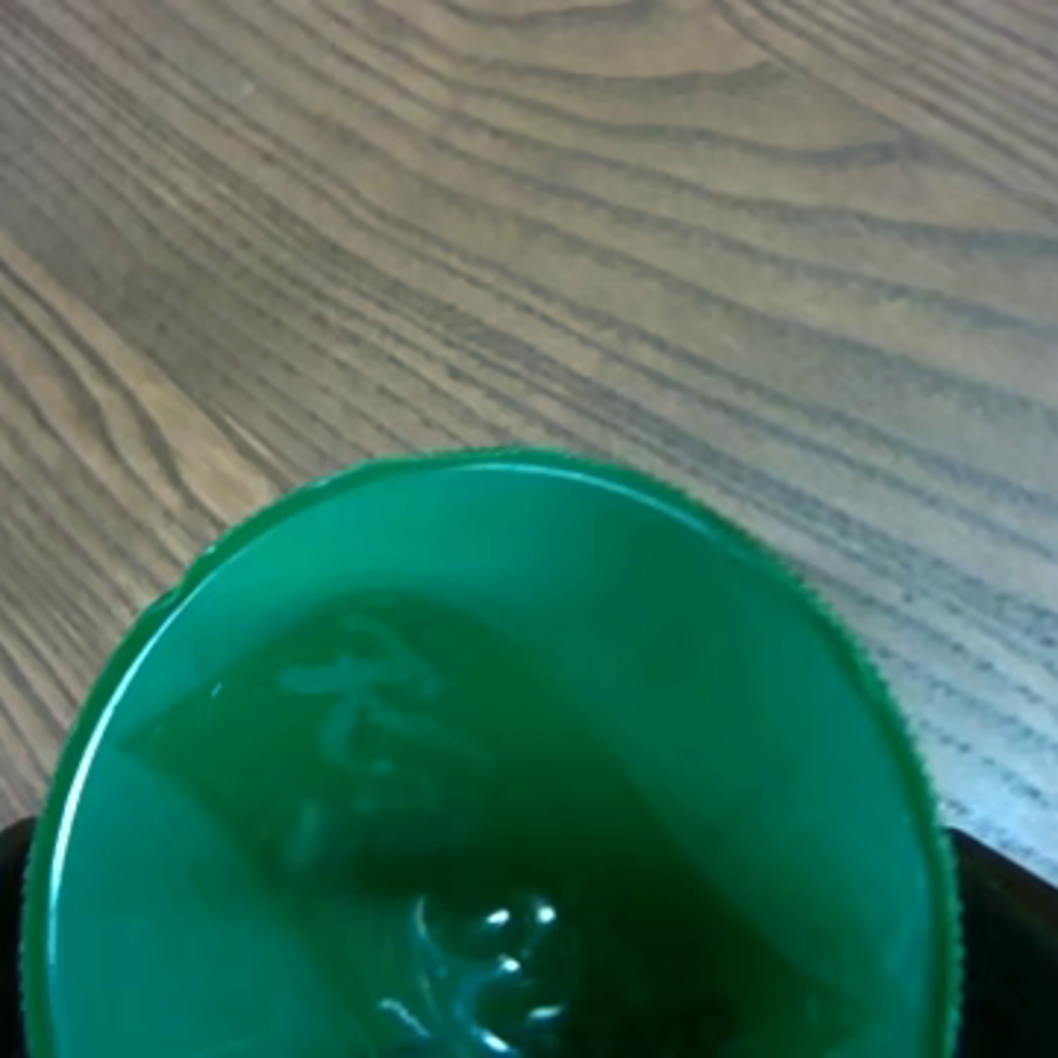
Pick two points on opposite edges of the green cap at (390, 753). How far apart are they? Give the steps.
Real span ≈ 6.7 cm
Endpoints: (63, 753), (915, 753)
Span in the image = 915 − 63 = 852 px
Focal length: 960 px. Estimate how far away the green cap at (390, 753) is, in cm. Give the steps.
Depth = focal length × real span / span in the image = 960 × 6.7 / 852 = 7.5 cm
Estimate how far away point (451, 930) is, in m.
0.085
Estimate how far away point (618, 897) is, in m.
0.083
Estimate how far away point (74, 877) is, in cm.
7.1
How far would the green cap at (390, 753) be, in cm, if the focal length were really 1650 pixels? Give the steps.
Depth = focal length × real span / span in the image = 1650 × 6.7 / 852 = 13.0 cm
